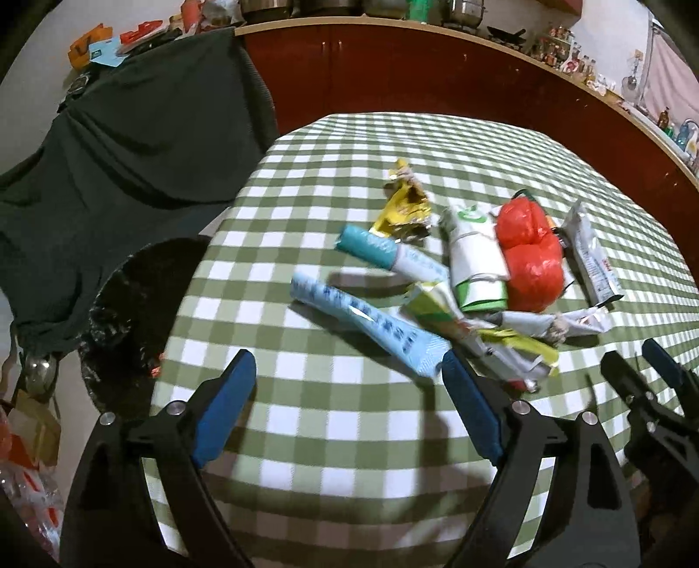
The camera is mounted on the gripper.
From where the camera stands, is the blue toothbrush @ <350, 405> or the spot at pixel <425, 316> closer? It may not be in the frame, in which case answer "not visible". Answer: not visible
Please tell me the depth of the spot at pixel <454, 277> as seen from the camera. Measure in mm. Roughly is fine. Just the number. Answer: 145
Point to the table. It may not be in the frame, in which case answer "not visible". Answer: <332, 455>
